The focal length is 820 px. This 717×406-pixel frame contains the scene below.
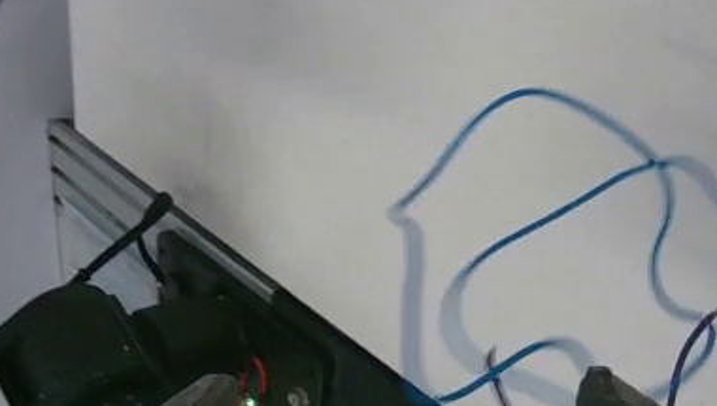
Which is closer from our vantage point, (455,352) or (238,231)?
(455,352)

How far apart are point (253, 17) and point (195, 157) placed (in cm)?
12.1

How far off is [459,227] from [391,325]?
79mm

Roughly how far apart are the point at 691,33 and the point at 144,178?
0.44 m

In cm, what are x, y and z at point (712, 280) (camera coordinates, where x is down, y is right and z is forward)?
(2.7, 12.4, 27.9)

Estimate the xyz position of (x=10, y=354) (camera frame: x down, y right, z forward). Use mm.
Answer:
(89, -205, 482)

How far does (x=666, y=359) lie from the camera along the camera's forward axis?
299mm

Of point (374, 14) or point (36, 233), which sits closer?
point (374, 14)

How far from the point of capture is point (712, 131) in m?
0.27

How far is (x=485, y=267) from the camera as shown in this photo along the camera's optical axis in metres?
0.36

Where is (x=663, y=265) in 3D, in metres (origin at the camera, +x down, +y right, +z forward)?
(0.022, 0.112, 0.294)

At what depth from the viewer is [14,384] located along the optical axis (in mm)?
472

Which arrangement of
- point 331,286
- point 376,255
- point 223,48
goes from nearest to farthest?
point 376,255 → point 331,286 → point 223,48

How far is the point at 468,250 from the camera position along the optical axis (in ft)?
1.21

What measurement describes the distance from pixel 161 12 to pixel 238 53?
0.09m

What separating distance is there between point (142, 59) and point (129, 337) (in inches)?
7.87

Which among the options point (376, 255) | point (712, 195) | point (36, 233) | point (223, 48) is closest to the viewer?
point (712, 195)

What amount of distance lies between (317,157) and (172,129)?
160 mm

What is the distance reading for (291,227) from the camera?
0.48m

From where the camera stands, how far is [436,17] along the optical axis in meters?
0.36

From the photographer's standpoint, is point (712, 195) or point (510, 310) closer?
point (712, 195)

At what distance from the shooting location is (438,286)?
38.9cm

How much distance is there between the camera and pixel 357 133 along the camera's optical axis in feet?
1.36
